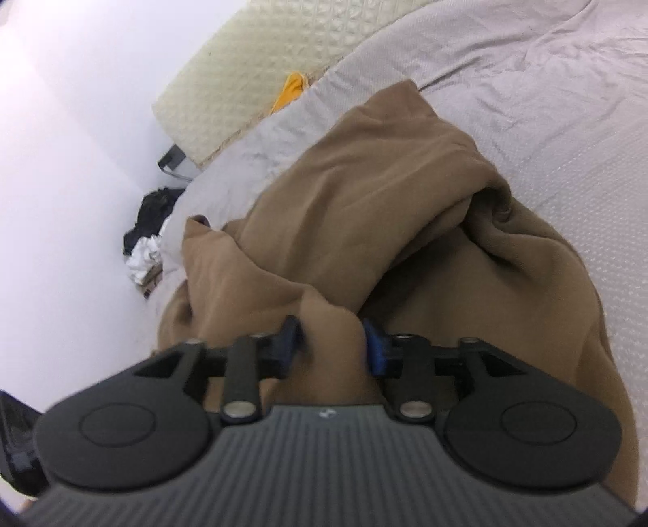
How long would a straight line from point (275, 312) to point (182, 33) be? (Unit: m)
1.295
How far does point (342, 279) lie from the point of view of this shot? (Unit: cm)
16.1
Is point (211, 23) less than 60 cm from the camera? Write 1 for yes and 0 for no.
0
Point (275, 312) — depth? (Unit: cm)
14.6
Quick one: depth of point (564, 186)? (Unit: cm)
20.4
